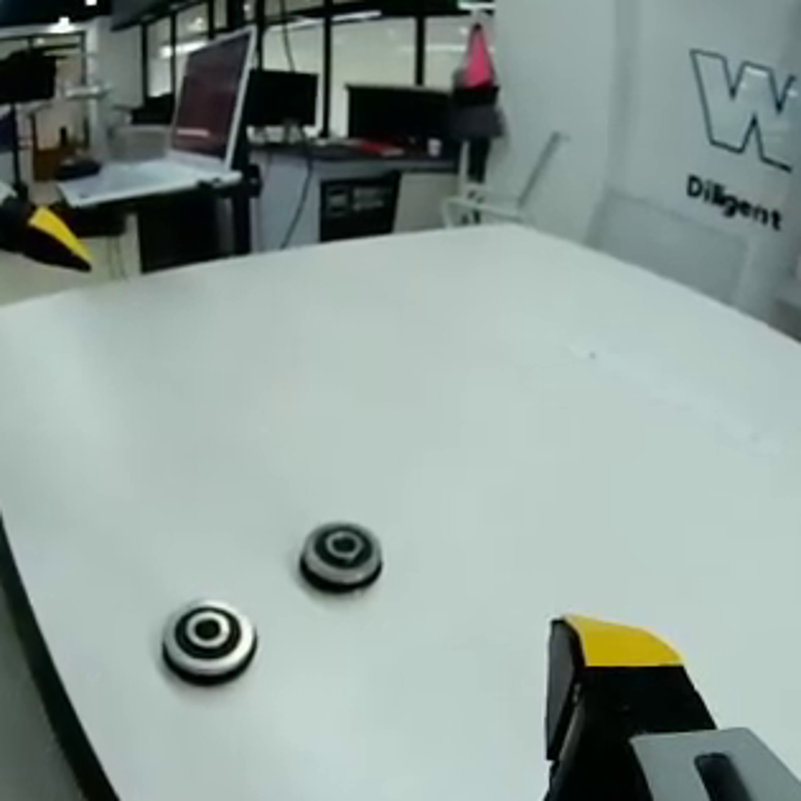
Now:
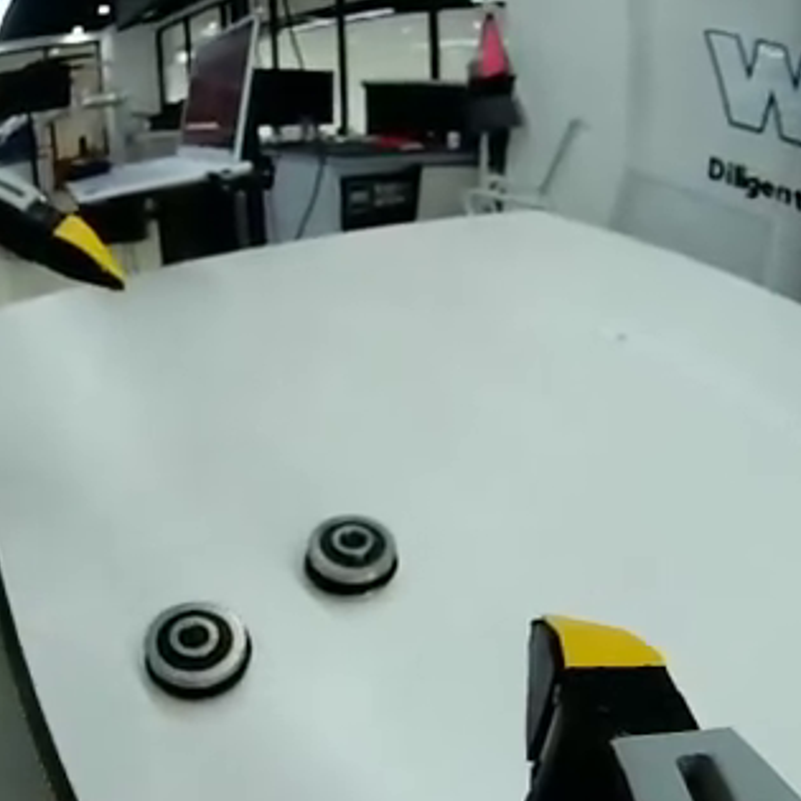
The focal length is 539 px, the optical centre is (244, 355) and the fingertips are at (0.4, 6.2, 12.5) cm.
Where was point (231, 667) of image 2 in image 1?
[240, 657]
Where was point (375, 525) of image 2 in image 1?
[363, 531]
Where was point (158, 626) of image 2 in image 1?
[175, 620]
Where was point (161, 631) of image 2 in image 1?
[178, 624]
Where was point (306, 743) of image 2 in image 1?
[308, 725]
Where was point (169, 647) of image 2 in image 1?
[185, 638]
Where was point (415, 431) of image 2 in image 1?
[398, 443]
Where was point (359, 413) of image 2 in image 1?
[345, 425]
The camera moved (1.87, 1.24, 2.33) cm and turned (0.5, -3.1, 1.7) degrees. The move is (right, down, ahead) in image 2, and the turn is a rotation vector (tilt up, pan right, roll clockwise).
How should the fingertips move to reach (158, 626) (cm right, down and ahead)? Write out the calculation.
In image 1: (175, 620)
Lens distortion: large, but it mostly cancels out here
Corrected for the turn = (175, 620) rotated by (-0.5, 3.1, -1.7) degrees = (212, 626)
Shift in x = 212 − 158 = 54 px
Pixels from centre = 212 − 244 = -32 px
Depth = (focal length × move right − pixels from centre × move ahead) / shift = (539 × 1.87 − (-32) × 2.33) / 54 = (1007.93 − (-74.56)) / 54 = 1082.49 / 54 = 20.0 cm
Right of the camera ≈ -3.5 cm
Down from the camera ≈ 11.2 cm
From the fingertips = (right, down, depth) − fingertips = (-3.5, 11.2, 20.0) − (0.4, 6.2, 12.5) = (-3.9, 5.0, 7.5) cm
Between the fingers? no
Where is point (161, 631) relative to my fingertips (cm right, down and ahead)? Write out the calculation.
In image 1: (178, 624)
Lens distortion: large, but it mostly cancels out here
Corrected for the turn = (178, 624) rotated by (-0.5, 3.1, -1.7) degrees = (215, 630)
Shift in x = 215 − 161 = 54 px
Pixels from centre = 215 − 244 = -29 px
Depth = (focal length × move right − pixels from centre × move ahead) / shift = (539 × 1.87 − (-29) × 2.33) / 54 = (1007.93 − (-67.57)) / 54 = 1075.5 / 54 = 19.9 cm
Right of the camera ≈ -3.4 cm
Down from the camera ≈ 11.3 cm
From the fingertips = (right, down, depth) − fingertips = (-3.4, 11.3, 19.9) − (0.4, 6.2, 12.5) = (-3.8, 5.1, 7.4) cm
Between the fingers? no
